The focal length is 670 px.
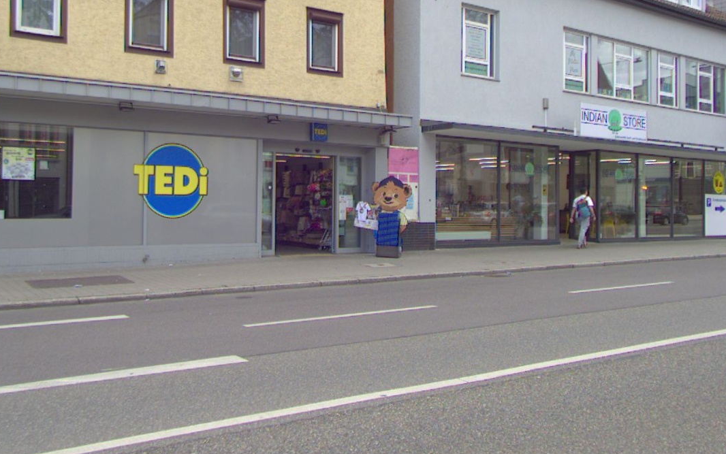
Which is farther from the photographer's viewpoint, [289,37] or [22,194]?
[289,37]

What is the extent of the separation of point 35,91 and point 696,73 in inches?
1052

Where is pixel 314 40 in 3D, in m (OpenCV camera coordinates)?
(-1.19, -4.35, 16.07)

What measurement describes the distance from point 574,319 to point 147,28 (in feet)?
32.7

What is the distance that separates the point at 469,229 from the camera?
20.0 meters

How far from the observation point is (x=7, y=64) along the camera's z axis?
1152 centimetres

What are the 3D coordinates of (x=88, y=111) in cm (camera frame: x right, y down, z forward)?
(-536, -216, 1244)

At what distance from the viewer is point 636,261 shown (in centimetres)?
1687

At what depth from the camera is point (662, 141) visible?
23.5 metres

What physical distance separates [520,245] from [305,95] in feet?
24.4

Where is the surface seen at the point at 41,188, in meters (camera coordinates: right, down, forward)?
(-6.22, -0.70, 12.27)

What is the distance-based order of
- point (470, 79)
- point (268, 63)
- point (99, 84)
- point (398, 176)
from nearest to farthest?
point (99, 84)
point (268, 63)
point (398, 176)
point (470, 79)

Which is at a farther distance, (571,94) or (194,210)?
(571,94)

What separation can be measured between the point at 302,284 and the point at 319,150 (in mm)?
5532

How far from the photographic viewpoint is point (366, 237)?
17.2m

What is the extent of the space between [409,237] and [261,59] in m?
6.04

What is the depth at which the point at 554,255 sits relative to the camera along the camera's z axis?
55.6ft

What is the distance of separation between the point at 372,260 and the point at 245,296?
17.4 feet

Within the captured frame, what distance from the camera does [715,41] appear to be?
27.9 m

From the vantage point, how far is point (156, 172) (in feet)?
44.2

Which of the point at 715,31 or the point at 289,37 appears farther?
the point at 715,31

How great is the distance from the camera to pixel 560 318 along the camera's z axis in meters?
8.26

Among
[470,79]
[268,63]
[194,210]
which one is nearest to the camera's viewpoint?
[194,210]
